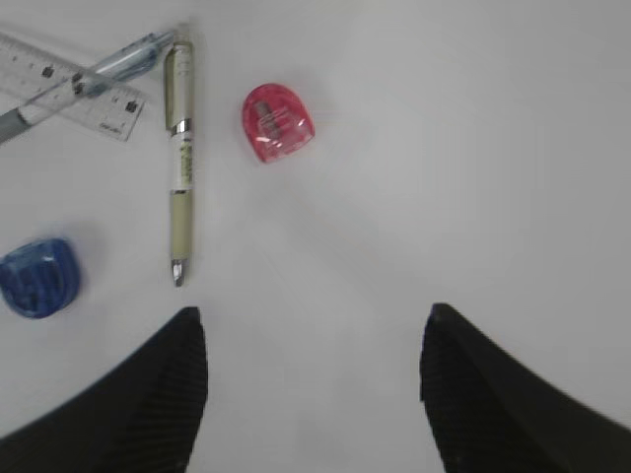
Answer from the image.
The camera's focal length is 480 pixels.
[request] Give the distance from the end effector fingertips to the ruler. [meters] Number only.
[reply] 0.232
